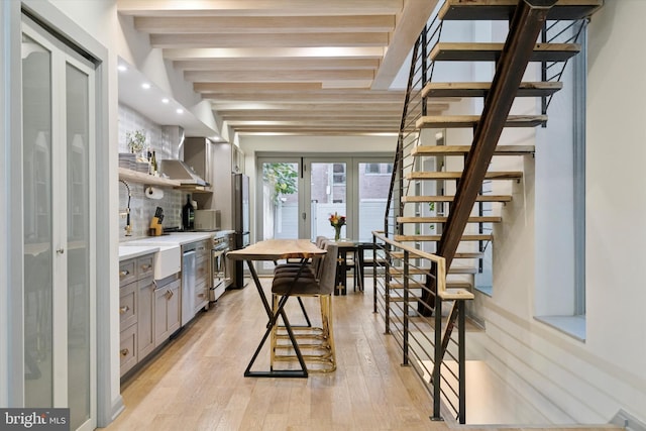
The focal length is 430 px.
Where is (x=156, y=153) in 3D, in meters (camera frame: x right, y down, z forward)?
(-1.94, -0.72, 5.01)

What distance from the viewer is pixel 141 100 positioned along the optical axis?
3.99m

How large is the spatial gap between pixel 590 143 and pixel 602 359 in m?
1.36

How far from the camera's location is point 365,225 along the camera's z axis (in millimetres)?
7980

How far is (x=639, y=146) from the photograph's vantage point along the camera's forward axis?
2.35 metres

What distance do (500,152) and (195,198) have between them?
14.2ft

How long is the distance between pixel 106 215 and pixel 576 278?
3427 millimetres

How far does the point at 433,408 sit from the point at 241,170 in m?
5.55

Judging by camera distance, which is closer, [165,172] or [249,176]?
[165,172]

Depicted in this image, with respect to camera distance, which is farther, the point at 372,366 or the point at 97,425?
the point at 372,366

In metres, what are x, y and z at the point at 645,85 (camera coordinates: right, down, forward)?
(1.73, -0.70, 2.29)

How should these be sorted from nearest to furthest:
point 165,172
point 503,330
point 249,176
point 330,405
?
point 330,405 → point 503,330 → point 165,172 → point 249,176

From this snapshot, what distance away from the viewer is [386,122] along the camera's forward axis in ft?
21.2

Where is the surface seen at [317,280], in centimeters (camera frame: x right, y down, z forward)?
(-4, 50, 329)

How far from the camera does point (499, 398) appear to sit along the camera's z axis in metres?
3.90

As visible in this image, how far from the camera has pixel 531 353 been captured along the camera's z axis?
3.46 metres

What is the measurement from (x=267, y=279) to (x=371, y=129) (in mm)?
3091

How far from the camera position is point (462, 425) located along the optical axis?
7.50 feet

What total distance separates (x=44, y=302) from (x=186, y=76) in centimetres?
297

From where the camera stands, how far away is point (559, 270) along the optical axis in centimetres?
341

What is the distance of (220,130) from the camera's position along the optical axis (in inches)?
233

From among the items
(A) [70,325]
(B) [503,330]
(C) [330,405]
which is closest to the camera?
(A) [70,325]

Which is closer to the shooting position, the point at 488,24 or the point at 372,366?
the point at 372,366
